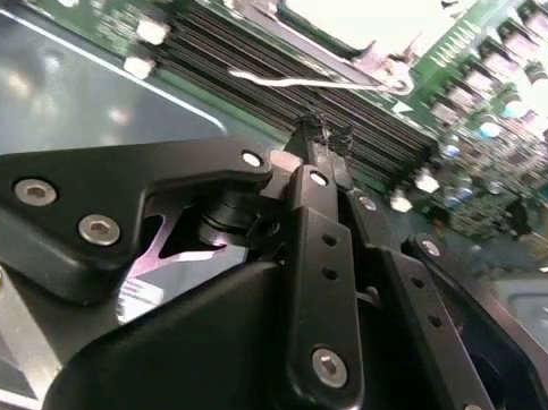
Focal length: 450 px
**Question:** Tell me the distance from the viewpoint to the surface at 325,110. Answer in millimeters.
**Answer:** approximately 217 mm

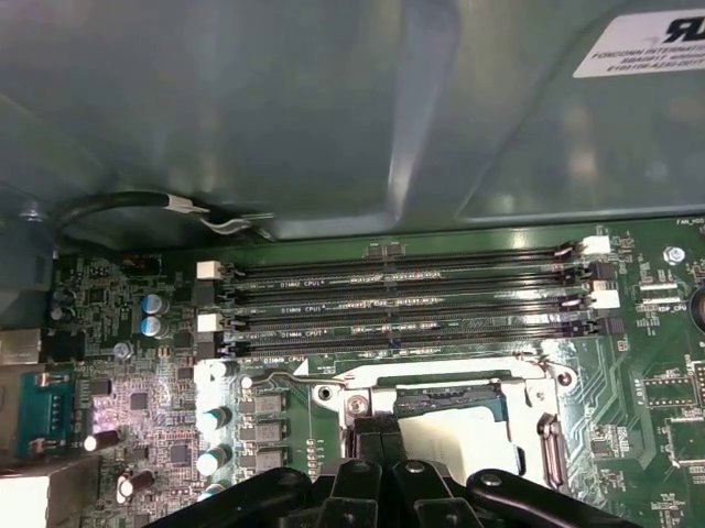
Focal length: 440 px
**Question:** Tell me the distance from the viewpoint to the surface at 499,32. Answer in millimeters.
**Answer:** approximately 71 mm

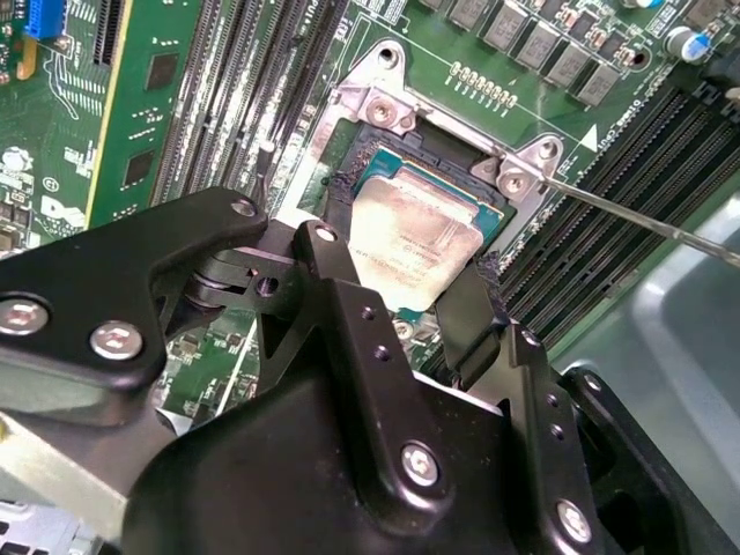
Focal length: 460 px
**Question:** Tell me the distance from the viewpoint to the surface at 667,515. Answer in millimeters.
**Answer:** approximately 82 mm

